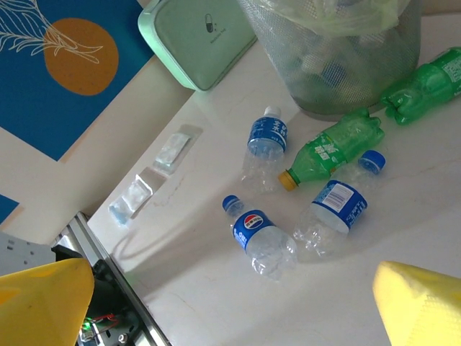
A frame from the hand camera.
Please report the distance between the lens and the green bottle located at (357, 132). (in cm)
39.1 centimeters.
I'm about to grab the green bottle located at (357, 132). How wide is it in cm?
5.2 centimeters.
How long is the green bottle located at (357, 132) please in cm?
16.1 centimeters.
